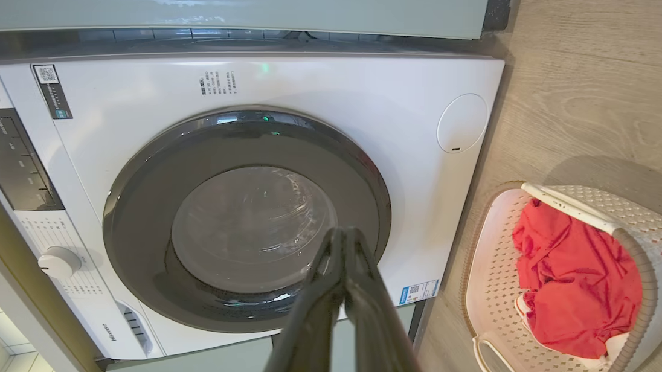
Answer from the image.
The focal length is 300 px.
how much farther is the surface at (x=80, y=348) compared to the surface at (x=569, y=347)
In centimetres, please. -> My estimate is 18.0 cm.
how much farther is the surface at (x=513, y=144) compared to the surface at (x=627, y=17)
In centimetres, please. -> My estimate is 19.6 cm.
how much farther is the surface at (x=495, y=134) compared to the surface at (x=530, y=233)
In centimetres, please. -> My estimate is 17.4 cm.
